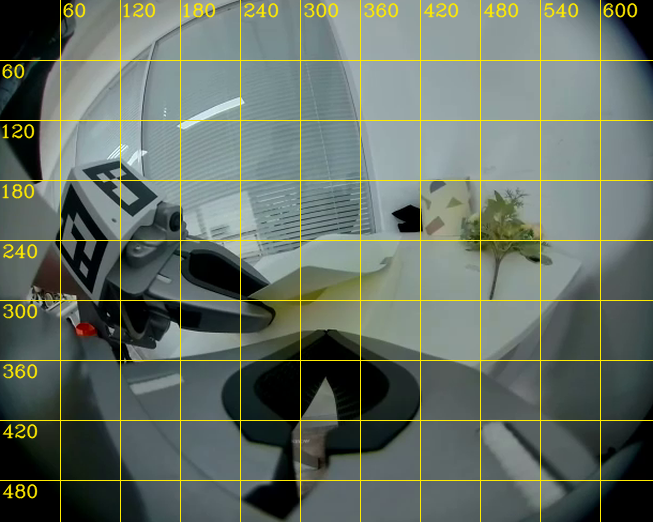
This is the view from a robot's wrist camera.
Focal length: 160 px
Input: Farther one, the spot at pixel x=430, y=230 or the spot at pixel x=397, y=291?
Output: Checking the spot at pixel x=430, y=230 against the spot at pixel x=397, y=291, the farther from the camera turns out to be the spot at pixel x=430, y=230.
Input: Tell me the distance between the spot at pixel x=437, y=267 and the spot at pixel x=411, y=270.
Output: Between the spot at pixel x=437, y=267 and the spot at pixel x=411, y=270, the distance is 5.4cm.
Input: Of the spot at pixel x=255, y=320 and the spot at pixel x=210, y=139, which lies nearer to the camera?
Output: Comparing the spot at pixel x=255, y=320 and the spot at pixel x=210, y=139, the smaller distance from the camera belongs to the spot at pixel x=255, y=320.
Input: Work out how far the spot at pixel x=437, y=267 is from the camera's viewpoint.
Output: The z-distance from the camera to the spot at pixel x=437, y=267 is 28.9cm.
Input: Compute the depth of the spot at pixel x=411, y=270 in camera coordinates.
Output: The distance between the lens and the spot at pixel x=411, y=270 is 30.8cm.
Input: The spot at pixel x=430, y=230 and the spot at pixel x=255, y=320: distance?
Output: Measured point to point, the spot at pixel x=430, y=230 and the spot at pixel x=255, y=320 are 56.4cm apart.
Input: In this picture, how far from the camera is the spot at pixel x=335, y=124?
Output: The range from the camera to the spot at pixel x=335, y=124 is 53.6cm.
